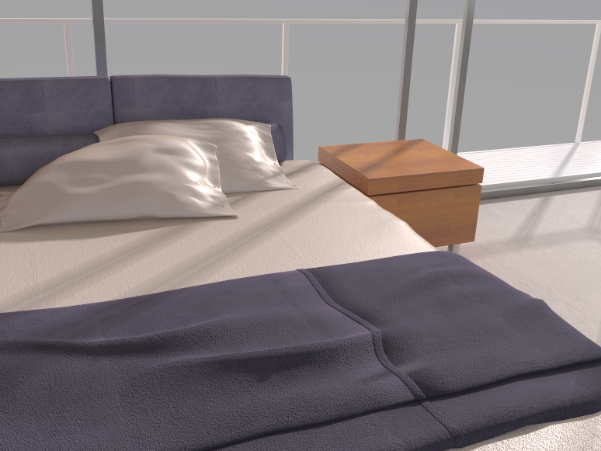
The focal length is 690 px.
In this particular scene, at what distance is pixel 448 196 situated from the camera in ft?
10.7

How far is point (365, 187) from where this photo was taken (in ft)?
10.2

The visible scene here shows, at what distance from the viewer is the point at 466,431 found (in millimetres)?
1425

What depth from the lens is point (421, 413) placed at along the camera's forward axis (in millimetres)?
1489

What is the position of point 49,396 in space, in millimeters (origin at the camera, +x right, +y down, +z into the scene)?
(-532, 362, 1480)

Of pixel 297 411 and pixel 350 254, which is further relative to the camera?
pixel 350 254

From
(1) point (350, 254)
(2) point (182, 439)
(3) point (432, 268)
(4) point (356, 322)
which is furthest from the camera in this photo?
(1) point (350, 254)

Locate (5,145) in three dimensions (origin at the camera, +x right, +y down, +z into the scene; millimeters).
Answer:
(-1154, -313, 2711)

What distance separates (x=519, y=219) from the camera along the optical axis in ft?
13.9

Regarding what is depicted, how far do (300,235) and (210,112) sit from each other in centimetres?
101

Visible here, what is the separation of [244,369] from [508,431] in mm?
587

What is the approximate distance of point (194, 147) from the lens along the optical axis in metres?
2.79

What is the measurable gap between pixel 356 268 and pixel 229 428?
0.86 metres

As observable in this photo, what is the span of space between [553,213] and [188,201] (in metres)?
2.74

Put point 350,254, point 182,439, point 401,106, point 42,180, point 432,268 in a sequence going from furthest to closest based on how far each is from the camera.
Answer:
point 401,106, point 42,180, point 350,254, point 432,268, point 182,439

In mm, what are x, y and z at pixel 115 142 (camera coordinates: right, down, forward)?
(-725, -326, 2710)

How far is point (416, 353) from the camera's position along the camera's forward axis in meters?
1.68

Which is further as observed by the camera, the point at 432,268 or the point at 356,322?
the point at 432,268

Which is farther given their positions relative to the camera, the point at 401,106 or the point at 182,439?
the point at 401,106

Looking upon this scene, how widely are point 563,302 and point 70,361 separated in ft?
7.93

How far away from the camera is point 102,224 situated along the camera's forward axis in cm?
245

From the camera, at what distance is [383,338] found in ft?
5.59

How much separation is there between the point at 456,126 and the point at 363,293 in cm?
259
